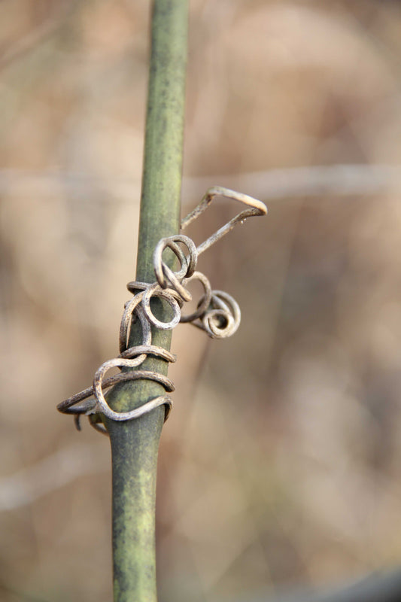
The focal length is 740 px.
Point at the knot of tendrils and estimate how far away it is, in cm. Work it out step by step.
Pixel: (141, 311)
Endpoints: (93, 426), (244, 196)
Size in pixels = sqrt((244 - 93)^2 + (426 - 196)^2) = 275 px
Actual size ≈ 3.9 cm
Distance from the camera = focal length * actual size / size in pixels = 740 * 3.9 / 275 = 10.5 cm
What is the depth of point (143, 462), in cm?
9.7
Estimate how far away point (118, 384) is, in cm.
10.3
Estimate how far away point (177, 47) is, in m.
0.118
